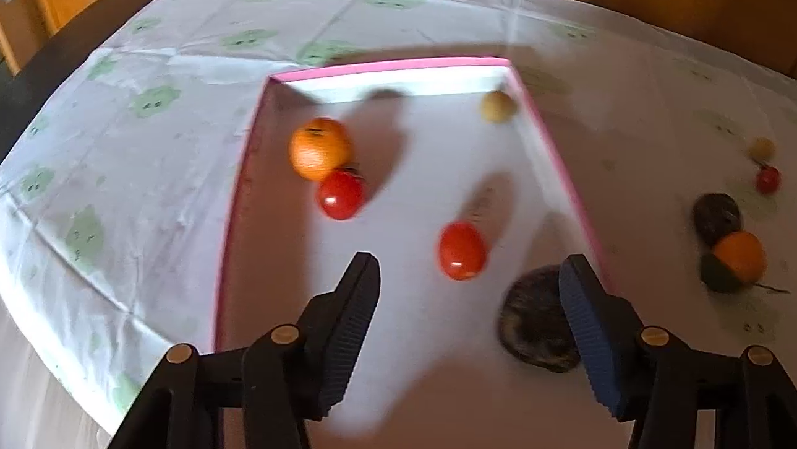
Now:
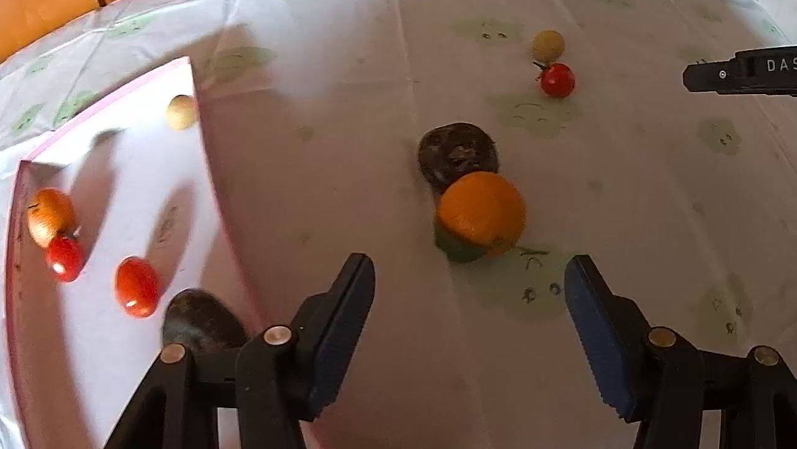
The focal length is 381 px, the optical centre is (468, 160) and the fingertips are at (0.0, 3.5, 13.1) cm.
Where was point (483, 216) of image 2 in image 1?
[750, 262]
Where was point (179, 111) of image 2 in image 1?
[494, 104]
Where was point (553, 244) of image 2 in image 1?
[760, 297]
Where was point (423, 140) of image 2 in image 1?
[699, 199]
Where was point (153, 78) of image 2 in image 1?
[464, 65]
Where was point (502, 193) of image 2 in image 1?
[759, 250]
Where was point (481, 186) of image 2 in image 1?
[748, 242]
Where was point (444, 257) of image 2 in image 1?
[705, 287]
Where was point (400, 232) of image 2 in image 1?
[679, 263]
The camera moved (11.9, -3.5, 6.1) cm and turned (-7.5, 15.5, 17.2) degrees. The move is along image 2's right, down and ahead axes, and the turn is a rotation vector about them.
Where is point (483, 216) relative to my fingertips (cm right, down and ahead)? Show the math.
In image 1: (750, 262)
Lens distortion: too large to triangulate
Depth by eye ≈ 16.6 cm
Right of the camera = (x - centre x) · depth / focal length = (483 - 468) · 16.6 / 381 = 0.7 cm
Down from the camera = (y - centre y) · depth / focal length = (216 - 160) · 16.6 / 381 = 2.4 cm
From the fingertips = (right, down, depth) - fingertips = (0.7, 2.4, 16.6) - (0.0, 3.5, 13.1) = (0.7, -1.1, 3.5) cm
Between the fingers? no
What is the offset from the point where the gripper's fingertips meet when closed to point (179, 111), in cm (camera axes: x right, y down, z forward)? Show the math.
In image 1: (494, 104)
Lens distortion: too large to triangulate
Depth by eye ≈ 18.8 cm
Right of the camera ≈ -18.3 cm
Down from the camera ≈ -3.1 cm
From the fingertips = (right, down, depth) - fingertips = (-18.3, -3.1, 18.8) - (0.0, 3.5, 13.1) = (-18.3, -6.6, 5.7) cm
Between the fingers? no
